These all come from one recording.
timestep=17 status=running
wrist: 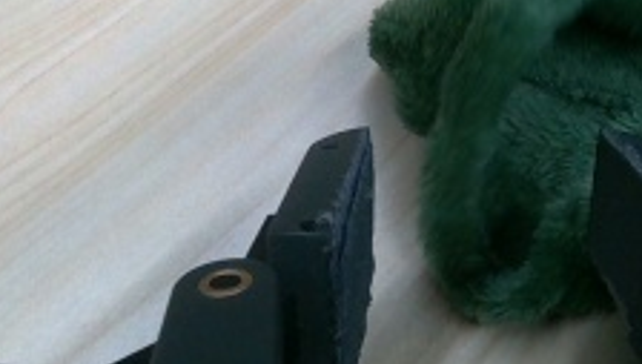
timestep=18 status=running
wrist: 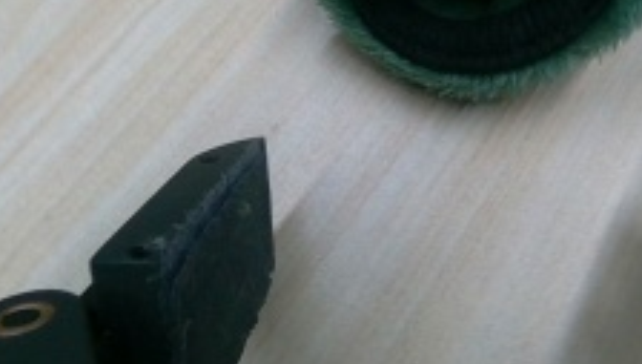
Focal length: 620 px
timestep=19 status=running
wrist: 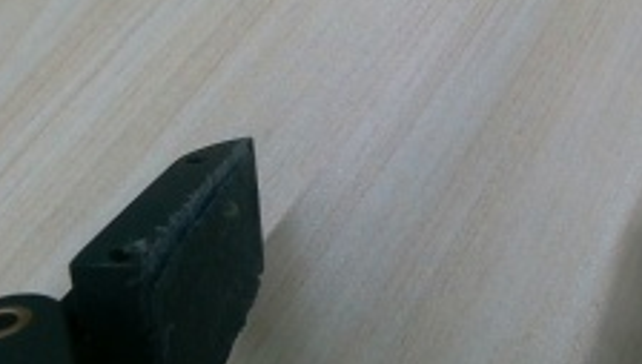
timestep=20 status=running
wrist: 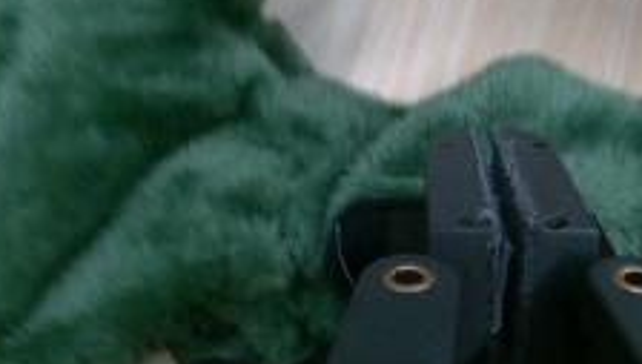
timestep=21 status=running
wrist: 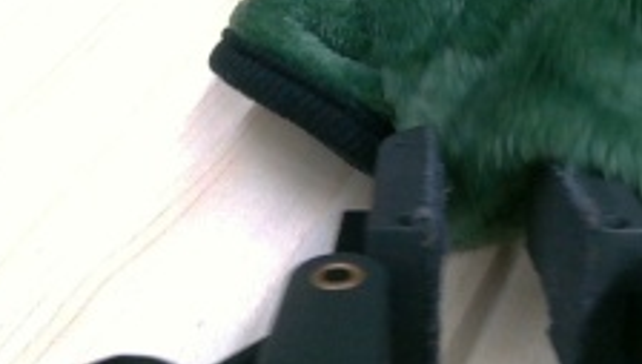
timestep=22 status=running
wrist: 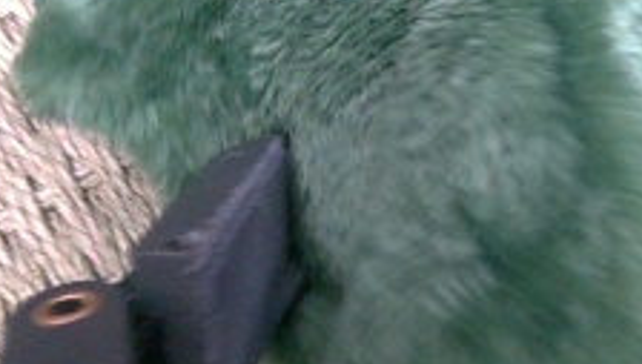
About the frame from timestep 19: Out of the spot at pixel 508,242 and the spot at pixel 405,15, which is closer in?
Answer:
Of the spot at pixel 508,242 and the spot at pixel 405,15, nearest the camera position is the spot at pixel 508,242.
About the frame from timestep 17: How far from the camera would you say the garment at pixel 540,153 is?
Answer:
In camera coordinates, the garment at pixel 540,153 has a depth of 13.4 cm.
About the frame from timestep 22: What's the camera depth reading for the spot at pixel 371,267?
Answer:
The spot at pixel 371,267 sits 8.5 cm from the camera.
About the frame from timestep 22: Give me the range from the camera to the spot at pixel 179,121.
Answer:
From the lens, the spot at pixel 179,121 is about 9.9 cm away.
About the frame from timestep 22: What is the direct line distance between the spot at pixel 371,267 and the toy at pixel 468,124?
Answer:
The toy at pixel 468,124 lies at a distance from the spot at pixel 371,267 of about 2.4 cm.
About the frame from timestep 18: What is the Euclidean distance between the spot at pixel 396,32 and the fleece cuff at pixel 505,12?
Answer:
The straight-line distance between the spot at pixel 396,32 and the fleece cuff at pixel 505,12 is 2.0 cm.
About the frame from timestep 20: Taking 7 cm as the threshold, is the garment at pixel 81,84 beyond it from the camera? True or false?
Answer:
True.
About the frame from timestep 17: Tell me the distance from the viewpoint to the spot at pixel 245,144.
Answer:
Along the camera's viewing axis, the spot at pixel 245,144 is 15.5 cm out.
